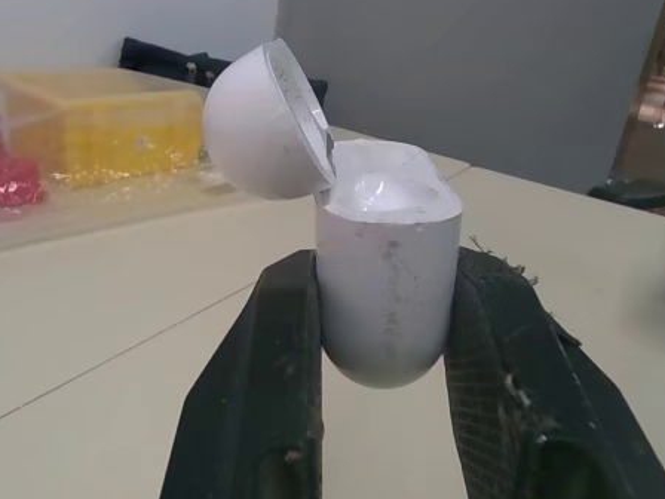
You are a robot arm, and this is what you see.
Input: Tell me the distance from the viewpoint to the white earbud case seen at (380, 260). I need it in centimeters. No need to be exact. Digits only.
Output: 8
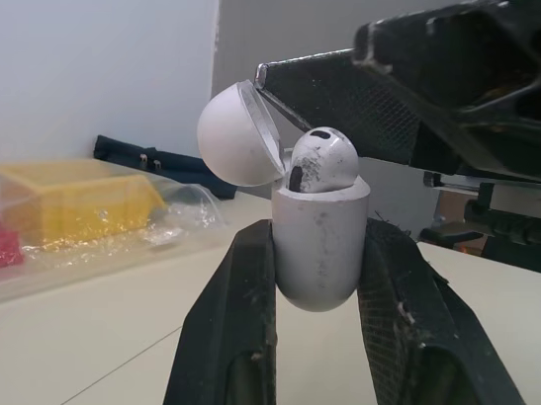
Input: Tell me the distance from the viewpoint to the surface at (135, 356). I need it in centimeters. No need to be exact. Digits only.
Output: 30
